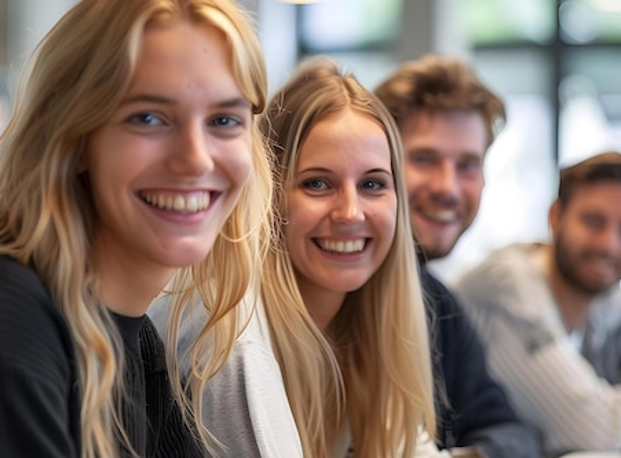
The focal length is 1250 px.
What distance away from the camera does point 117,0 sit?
1250 mm

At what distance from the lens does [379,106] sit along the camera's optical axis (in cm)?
182

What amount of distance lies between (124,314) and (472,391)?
128 centimetres

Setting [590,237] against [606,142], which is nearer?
[590,237]

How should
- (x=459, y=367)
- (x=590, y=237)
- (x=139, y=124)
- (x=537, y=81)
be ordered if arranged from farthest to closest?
1. (x=537, y=81)
2. (x=590, y=237)
3. (x=459, y=367)
4. (x=139, y=124)

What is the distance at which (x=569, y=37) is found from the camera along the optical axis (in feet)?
26.7

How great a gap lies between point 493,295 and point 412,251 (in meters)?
1.16

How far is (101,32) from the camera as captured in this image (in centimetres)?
123

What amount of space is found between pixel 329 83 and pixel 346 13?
7.15 metres

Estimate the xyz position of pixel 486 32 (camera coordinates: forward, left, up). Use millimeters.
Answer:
(8318, -1176, 1314)

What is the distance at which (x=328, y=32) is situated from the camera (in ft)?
29.3

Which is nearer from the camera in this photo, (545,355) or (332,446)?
(332,446)

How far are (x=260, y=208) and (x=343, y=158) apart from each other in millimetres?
288

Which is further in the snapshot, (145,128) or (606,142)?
(606,142)

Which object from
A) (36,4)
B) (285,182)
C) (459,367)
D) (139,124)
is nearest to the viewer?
(139,124)

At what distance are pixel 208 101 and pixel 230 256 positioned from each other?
0.27 m

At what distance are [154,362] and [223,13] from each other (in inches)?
16.6

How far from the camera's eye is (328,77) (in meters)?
1.85

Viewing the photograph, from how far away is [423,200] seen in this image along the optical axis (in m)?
2.75

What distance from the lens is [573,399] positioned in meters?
2.77

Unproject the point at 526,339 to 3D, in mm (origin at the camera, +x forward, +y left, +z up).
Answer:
(2887, -500, -255)

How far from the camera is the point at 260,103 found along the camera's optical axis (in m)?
1.38

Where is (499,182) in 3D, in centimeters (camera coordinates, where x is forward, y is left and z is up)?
(803, -122, 30)
